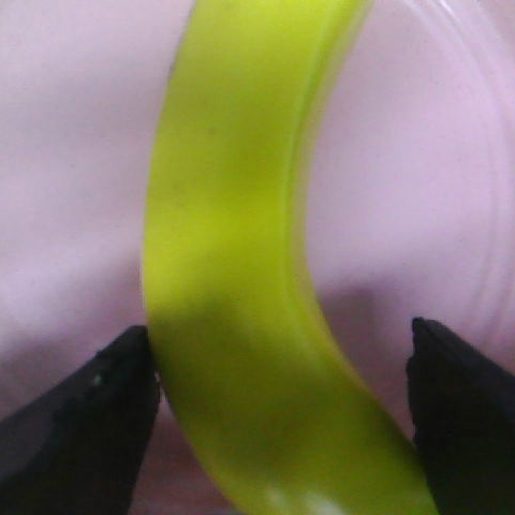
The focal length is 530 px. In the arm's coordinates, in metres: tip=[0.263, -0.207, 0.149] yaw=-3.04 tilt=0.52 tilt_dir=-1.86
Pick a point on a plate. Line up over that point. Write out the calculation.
Plate: at (459, 181)
Spot straight below the gripper: (281, 386)
Gap right in the image ≈ 0.060 m
Gap up in the image ≈ 0.056 m
Image right, in the arm's axes = (cos(yaw), sin(yaw)) = (cos(-3.04), sin(-3.04)) = (-0.995, -0.101)
Image up, in the arm's axes = (-sin(yaw), cos(yaw)) = (0.101, -0.995)
Move = gap right × image right + gap up × image up = 0.060 × (-0.995, -0.101) + 0.056 × (0.101, -0.995) = (-0.054, -0.062) m
New position = tip + move = (0.263, -0.207) + (-0.054, -0.062) = (0.209, -0.269) m
Distance to move = √((-0.054)² + (-0.062)²) = 0.082 m
Lined up already (within 0.02 m)? 0.082 ≥ 0.02, so no
